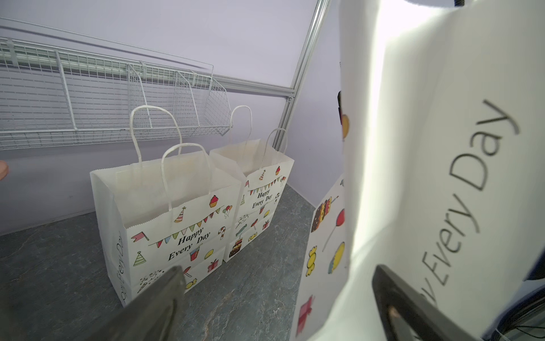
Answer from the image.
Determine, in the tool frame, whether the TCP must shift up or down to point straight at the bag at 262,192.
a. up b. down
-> b.
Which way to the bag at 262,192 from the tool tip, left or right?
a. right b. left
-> b.
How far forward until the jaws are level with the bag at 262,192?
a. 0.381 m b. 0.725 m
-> a.
